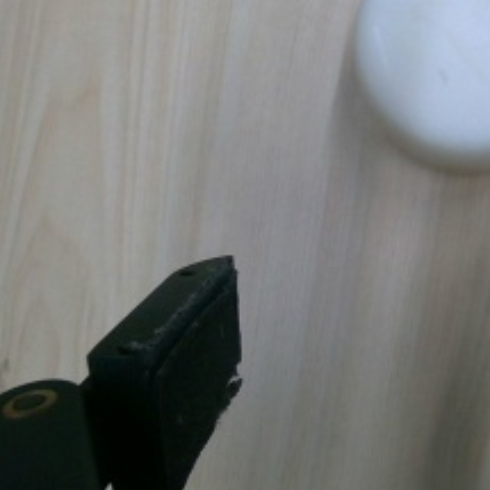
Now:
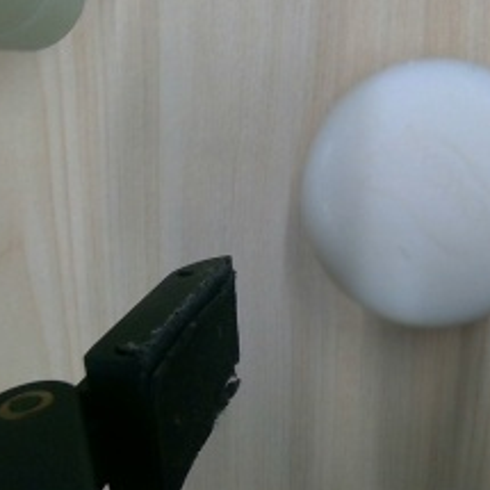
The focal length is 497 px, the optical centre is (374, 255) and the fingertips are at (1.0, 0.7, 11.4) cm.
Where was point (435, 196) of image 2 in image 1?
[477, 24]
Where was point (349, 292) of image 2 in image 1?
[392, 128]
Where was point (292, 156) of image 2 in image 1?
[350, 14]
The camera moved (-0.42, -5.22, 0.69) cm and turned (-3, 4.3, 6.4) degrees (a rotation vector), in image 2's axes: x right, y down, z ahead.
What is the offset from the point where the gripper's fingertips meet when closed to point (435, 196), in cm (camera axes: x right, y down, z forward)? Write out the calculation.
In image 1: (477, 24)
Lens distortion: small
Corrected for the turn = (477, 24) rotated by (3, -4.3, -6.4) degrees = (413, -14)
Disparity in y = -14 − 196 = -210 px
Pixels from centre = -14 − 255 = -269 px
Depth = (focal length × move down − pixels from centre × move ahead) / disparity = (497 × (-5.22) − (-269) × 0.69) / (-210) = (-2594.34 − (-185.61)) / (-210) = -2408.73 / (-210) = 11.5 cm
Right of the camera = (x − centre x) × depth / focal length = (435 − 374) × 11.5 / 497 = 1.4 cm
Down from the camera = (y − centre y) × depth / focal length = (196 − 255) × 11.5 / 497 = -1.4 cm
Offset = (right, down, depth) − fingertips = (1.4, -1.4, 11.5) − (1.0, 0.7, 11.4) = (0.4, -2.1, 0.1) cm
Would the fingertips close on that exact spot? no
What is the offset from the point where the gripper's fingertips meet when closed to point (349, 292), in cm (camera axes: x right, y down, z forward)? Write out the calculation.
In image 1: (392, 128)
Lens distortion: small
Corrected for the turn = (392, 128) rotated by (3, -4.3, -6.4) degrees = (339, 101)
Disparity in y = 101 − 292 = -191 px
Pixels from centre = 101 − 255 = -154 px
Depth = (focal length × move down − pixels from centre × move ahead) / disparity = (497 × (-5.22) − (-154) × 0.69) / (-191) = (-2594.34 − (-106.26)) / (-191) = -2488.08 / (-191) = 13.0 cm
Right of the camera = (x − centre x) × depth / focal length = (349 − 374) × 13.0 / 497 = -0.7 cm
Down from the camera = (y − centre y) × depth / focal length = (292 − 255) × 13.0 / 497 = 1.0 cm
Offset = (right, down, depth) − fingertips = (-0.7, 1.0, 13.0) − (1.0, 0.7, 11.4) = (-1.7, 0.3, 1.6) cm
Would the fingertips close on that exact spot? no
